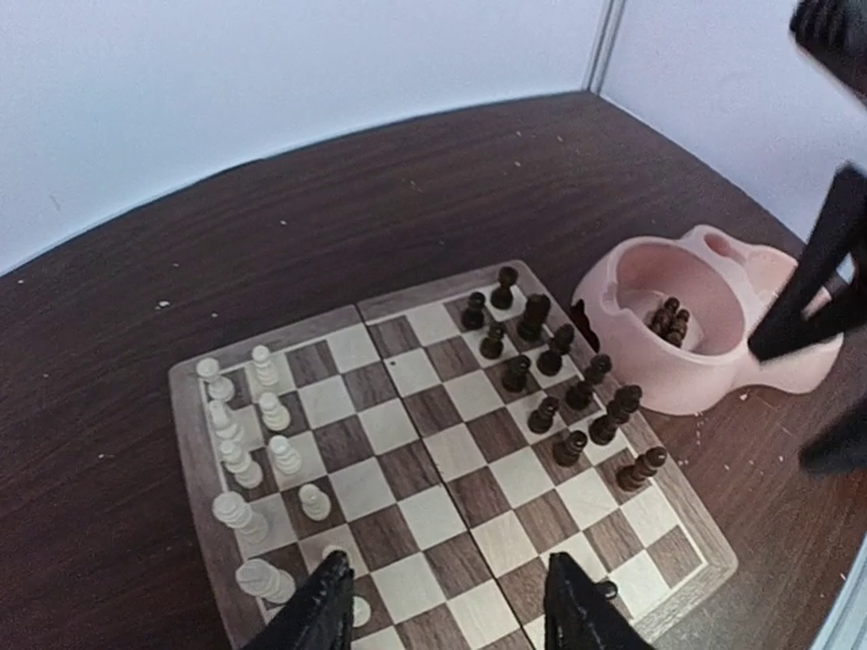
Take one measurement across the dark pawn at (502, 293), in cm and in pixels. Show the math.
True size ≈ 3.2 cm
Endpoints: (500, 309), (507, 267)
Size in pixels = √((507 - 500)² + (309 - 267)²) = 43 px
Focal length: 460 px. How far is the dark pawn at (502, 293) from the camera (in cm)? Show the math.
Distance = focal length · true size / size in pixels = 460 · 3.2 / 43 = 34.2 cm
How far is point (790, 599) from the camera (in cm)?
22.7
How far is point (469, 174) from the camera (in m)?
0.492
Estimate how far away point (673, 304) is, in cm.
37.1
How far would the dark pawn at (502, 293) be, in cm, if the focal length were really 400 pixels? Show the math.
Distance = focal length · true size / size in pixels = 400 · 3.2 / 43 = 29.8 cm
